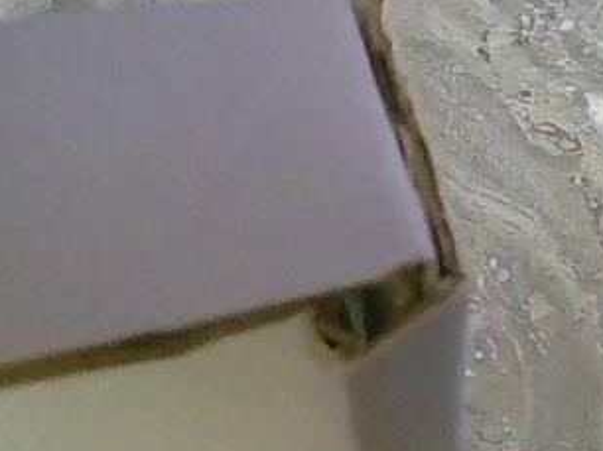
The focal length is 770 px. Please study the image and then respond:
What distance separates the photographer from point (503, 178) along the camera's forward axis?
0.865 feet

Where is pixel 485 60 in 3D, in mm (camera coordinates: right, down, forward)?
(77, -69, 321)

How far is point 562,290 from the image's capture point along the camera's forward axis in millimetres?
223

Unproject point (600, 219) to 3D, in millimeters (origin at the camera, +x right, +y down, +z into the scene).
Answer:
(98, -2, 244)

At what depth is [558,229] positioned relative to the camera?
0.24 metres

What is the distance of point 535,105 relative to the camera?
0.29 meters

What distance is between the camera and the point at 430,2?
36.0 centimetres

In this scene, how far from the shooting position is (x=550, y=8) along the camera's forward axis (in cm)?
34.9

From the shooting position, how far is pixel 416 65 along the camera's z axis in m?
0.32

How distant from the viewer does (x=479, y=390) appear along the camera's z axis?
200 millimetres

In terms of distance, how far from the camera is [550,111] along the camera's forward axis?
0.29 meters
